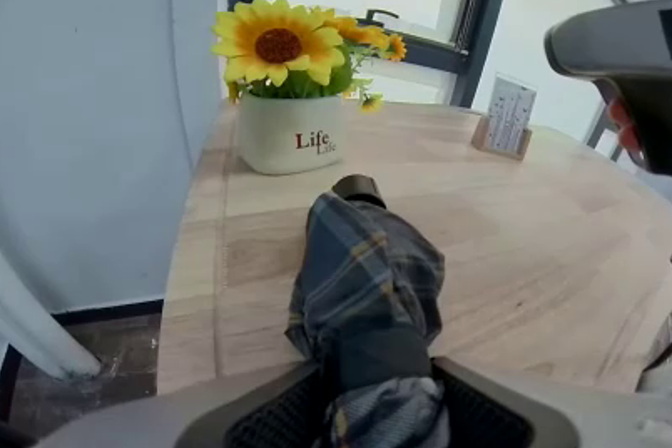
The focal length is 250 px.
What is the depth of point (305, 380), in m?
0.088
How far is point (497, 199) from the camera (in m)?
0.286
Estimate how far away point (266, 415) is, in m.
0.066
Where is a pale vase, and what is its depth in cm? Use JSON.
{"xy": [283, 134], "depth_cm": 22.4}
